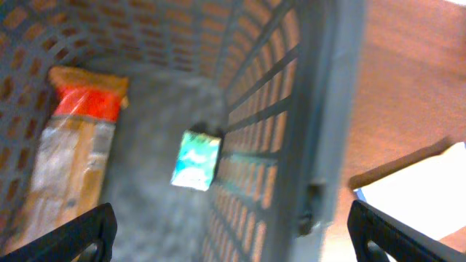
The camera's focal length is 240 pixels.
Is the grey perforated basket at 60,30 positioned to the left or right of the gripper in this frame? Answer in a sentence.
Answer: The grey perforated basket at 60,30 lies to the gripper's left.
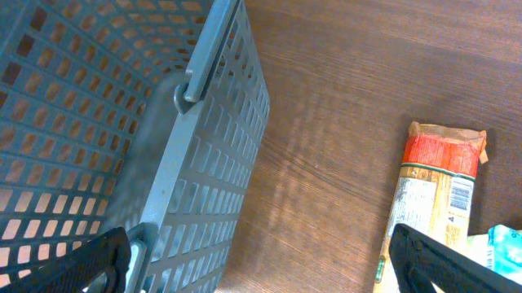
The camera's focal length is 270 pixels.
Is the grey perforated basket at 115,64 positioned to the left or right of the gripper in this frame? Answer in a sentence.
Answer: The grey perforated basket at 115,64 lies to the gripper's left.
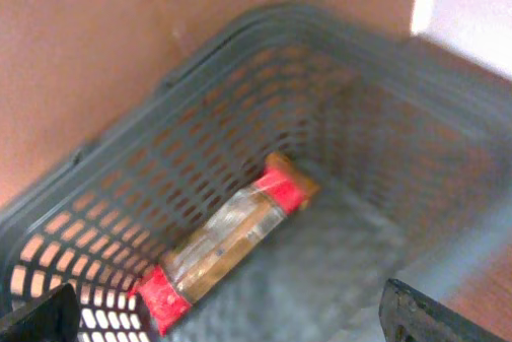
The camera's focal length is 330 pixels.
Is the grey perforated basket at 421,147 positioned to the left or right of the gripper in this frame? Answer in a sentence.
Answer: The grey perforated basket at 421,147 lies to the gripper's right.
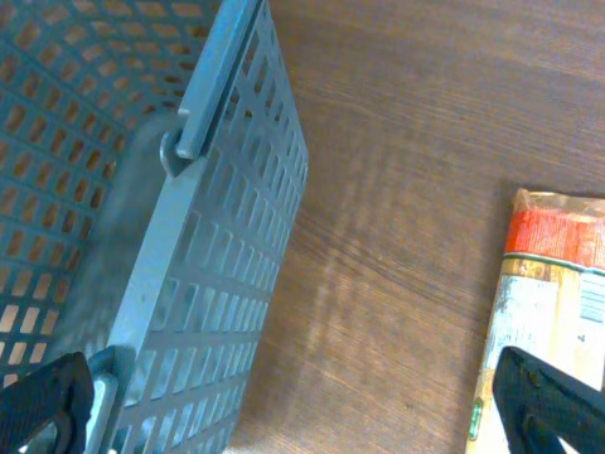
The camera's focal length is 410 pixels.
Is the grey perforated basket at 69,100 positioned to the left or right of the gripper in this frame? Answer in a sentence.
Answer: The grey perforated basket at 69,100 lies to the gripper's left.
